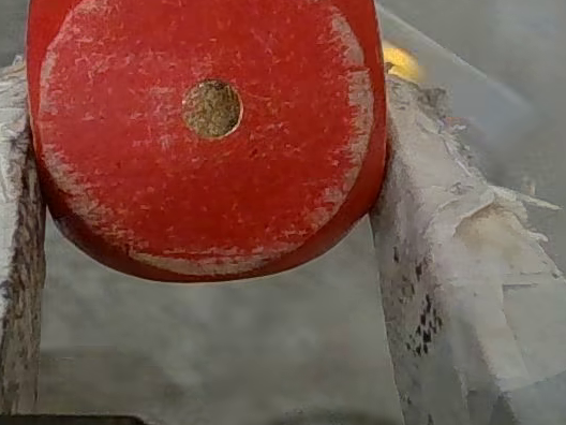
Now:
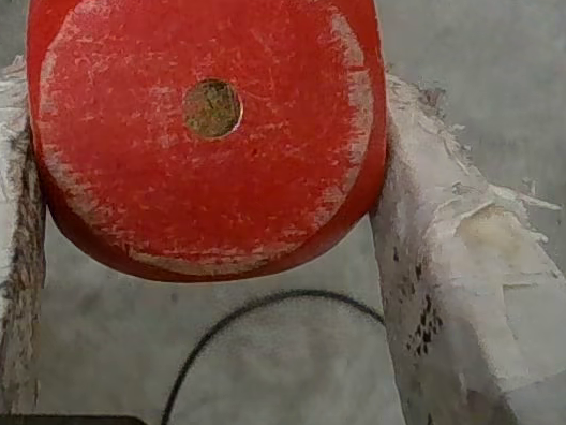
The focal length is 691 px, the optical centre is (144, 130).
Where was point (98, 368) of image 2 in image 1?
out of view
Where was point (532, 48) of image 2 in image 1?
out of view
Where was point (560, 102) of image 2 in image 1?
out of view
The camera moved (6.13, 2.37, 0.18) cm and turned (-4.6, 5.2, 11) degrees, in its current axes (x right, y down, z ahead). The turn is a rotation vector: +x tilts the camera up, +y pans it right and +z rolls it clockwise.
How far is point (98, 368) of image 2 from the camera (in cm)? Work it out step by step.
Match in image 1: out of view, so can't triangulate
Depth ≈ 65.6 cm
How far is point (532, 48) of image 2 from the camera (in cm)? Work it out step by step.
Match in image 1: out of view, so can't triangulate
Depth ≈ 73.1 cm
